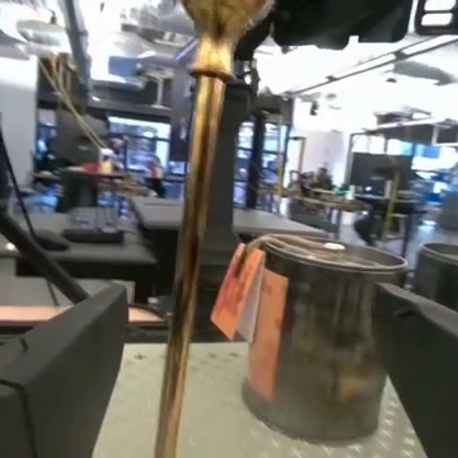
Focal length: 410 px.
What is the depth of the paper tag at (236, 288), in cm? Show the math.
True size: about 5.3 cm
Opposite edges: (230, 337), (243, 244)
Apparent size = sqrt((243 - 230)^2 + (337 - 244)^2) = 94 px
Distance from the camera = focal length * true size / apparent size = 410 * 5.3 / 94 = 23.1 cm
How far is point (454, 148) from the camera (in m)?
4.381
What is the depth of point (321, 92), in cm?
435.9
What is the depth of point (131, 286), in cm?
87.6
